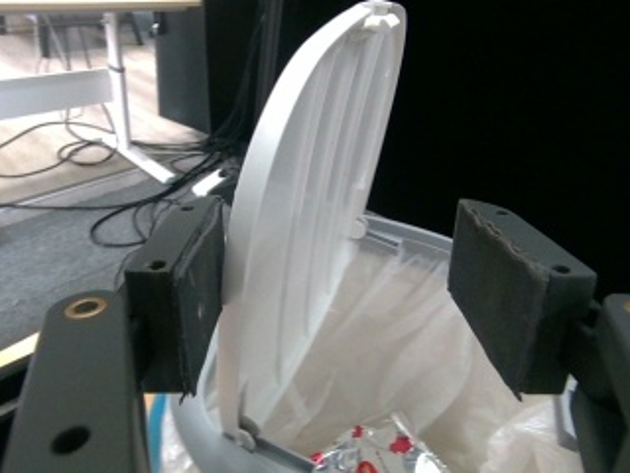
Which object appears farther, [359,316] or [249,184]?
[359,316]

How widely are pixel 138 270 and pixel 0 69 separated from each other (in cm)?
328.2

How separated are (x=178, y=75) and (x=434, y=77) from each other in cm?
122.7

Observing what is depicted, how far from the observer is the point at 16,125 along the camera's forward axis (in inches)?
81.49

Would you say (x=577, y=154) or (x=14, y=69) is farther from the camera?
(x=14, y=69)

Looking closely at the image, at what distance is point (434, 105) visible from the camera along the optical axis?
1.192m

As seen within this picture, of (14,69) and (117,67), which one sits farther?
(14,69)

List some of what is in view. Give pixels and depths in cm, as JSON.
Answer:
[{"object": "thin plastic bag", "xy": [408, 345], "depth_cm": 30.0}]

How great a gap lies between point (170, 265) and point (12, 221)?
178.2 cm

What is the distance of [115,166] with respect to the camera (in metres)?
1.911

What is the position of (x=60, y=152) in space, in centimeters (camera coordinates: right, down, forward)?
(-116.8, -38.4, 192.8)

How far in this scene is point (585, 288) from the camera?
75mm

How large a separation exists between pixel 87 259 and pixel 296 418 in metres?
1.327

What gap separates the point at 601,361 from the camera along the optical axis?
69mm

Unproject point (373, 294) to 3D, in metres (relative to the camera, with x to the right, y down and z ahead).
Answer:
(0.039, 0.039, 0.289)

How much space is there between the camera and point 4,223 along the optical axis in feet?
4.894

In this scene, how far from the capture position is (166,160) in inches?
79.29

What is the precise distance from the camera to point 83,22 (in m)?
3.122
